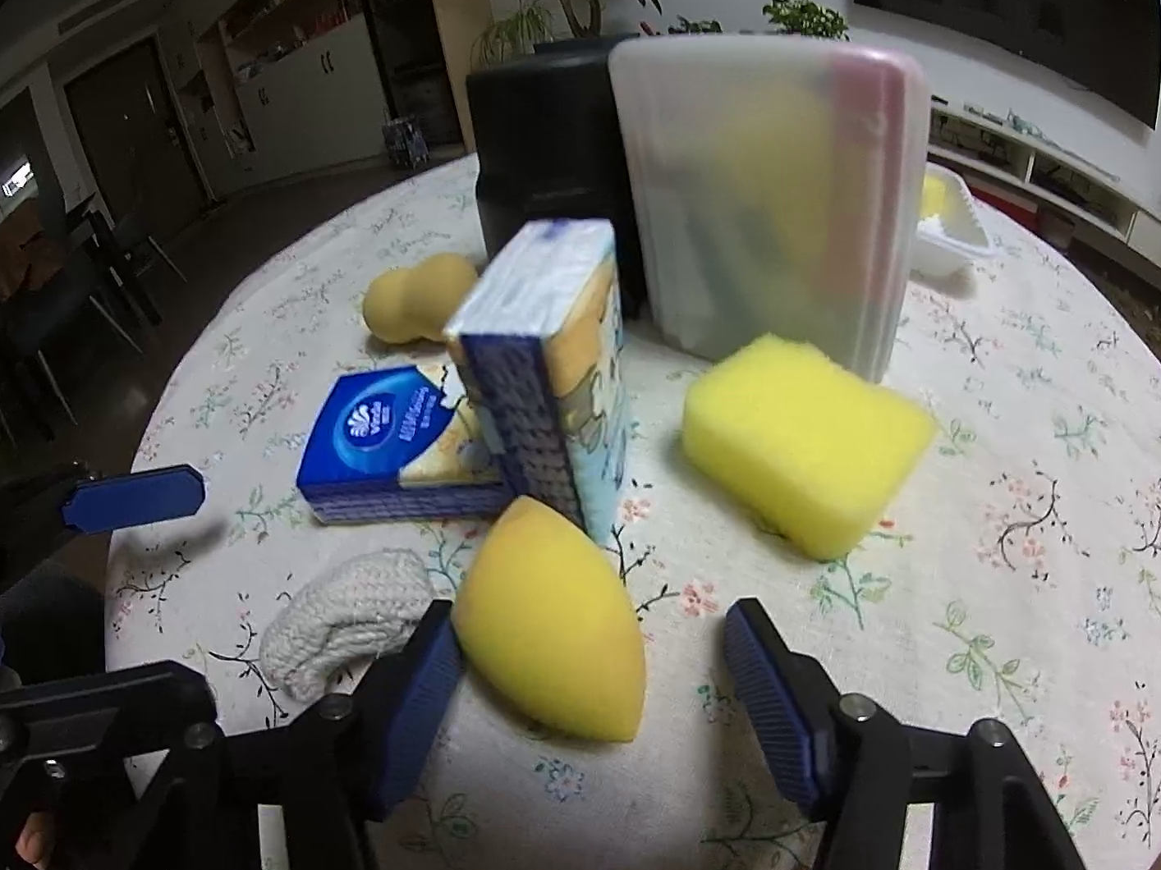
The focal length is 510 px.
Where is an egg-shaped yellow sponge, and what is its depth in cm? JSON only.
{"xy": [552, 627], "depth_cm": 9.5}
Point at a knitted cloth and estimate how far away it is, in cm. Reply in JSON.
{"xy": [349, 631], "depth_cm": 11.3}
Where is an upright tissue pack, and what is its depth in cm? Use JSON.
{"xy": [554, 371], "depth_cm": 9.2}
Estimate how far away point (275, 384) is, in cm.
21.5
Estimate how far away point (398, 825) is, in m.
0.096
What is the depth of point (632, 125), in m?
0.135
